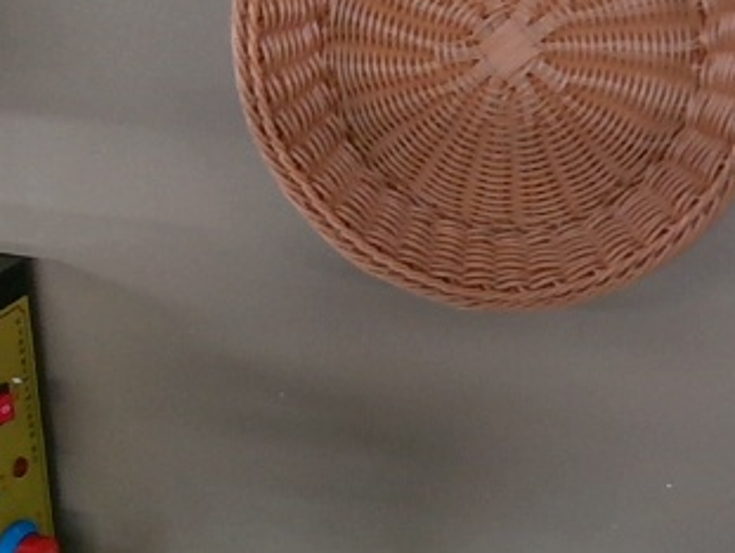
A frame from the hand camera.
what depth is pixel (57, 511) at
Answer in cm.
Roughly 72.6 cm.
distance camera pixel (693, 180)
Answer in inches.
Roughly 19.5 in.
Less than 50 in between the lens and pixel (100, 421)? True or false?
True.
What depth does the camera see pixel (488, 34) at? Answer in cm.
Roughly 52.0 cm.
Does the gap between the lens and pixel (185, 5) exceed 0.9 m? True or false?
False.
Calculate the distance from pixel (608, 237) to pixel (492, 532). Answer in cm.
Roughly 24.5 cm.
